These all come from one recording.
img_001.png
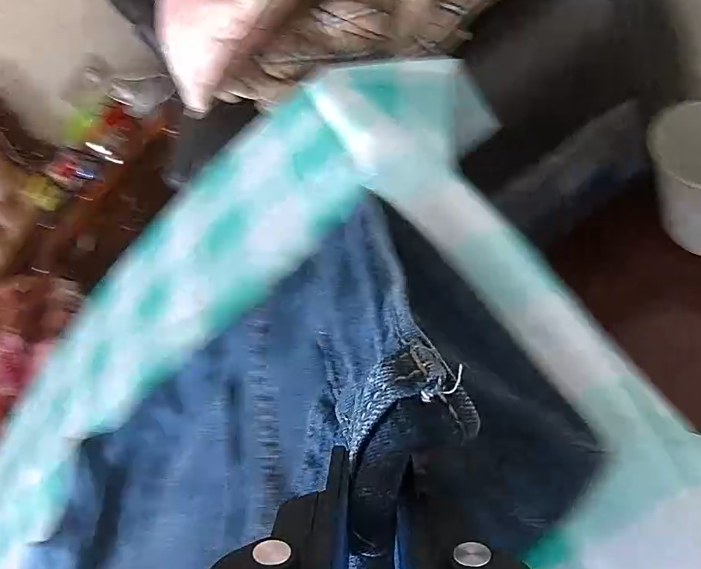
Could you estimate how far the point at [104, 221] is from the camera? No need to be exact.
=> About 113 cm.
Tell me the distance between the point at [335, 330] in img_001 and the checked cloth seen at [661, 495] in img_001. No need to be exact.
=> About 18 cm.
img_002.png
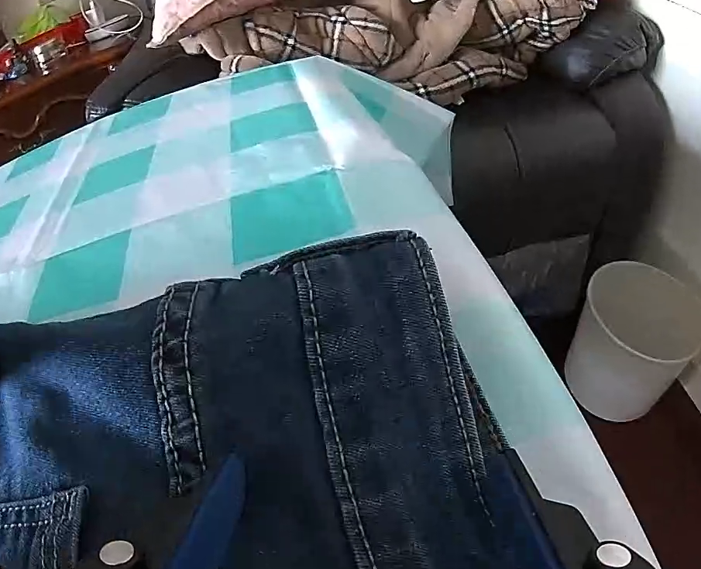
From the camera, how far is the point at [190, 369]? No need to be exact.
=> About 12 cm.
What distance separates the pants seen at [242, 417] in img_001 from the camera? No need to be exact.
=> About 27 cm.
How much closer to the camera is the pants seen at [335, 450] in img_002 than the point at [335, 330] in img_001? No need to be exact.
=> 14 cm.
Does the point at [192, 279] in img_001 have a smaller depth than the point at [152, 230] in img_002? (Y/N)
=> N.
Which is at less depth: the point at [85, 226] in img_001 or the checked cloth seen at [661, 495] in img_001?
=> The checked cloth seen at [661, 495] in img_001.
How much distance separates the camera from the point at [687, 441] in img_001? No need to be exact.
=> About 15 cm.
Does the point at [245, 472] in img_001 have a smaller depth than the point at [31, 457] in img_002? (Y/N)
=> N.
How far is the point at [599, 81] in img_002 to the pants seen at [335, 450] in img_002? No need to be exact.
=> About 76 cm.
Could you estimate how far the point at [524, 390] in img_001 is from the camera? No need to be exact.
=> About 19 cm.
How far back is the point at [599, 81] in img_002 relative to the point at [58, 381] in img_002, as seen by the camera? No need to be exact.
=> About 51 cm.
